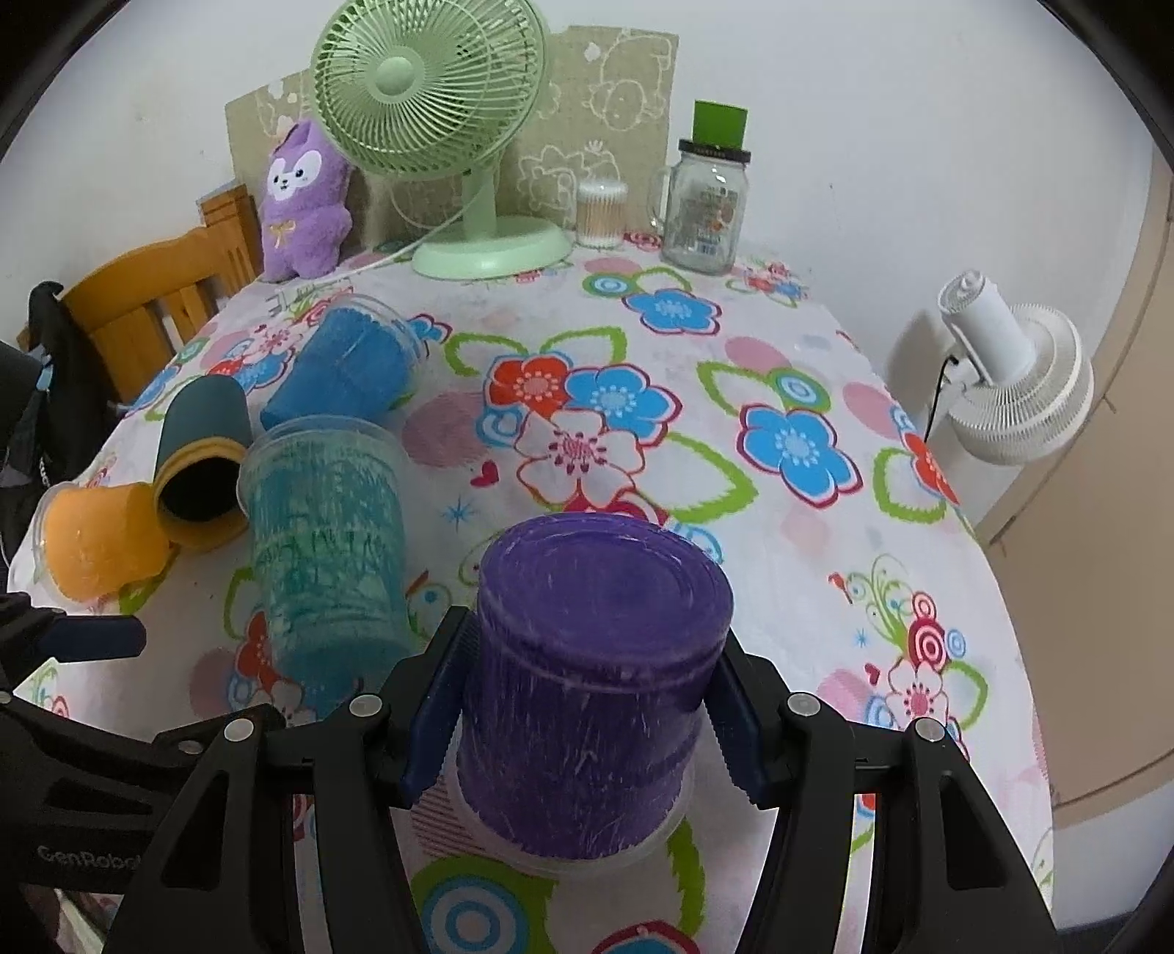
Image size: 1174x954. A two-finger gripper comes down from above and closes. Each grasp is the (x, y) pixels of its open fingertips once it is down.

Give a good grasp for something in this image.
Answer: [[236, 588], [436, 505]]

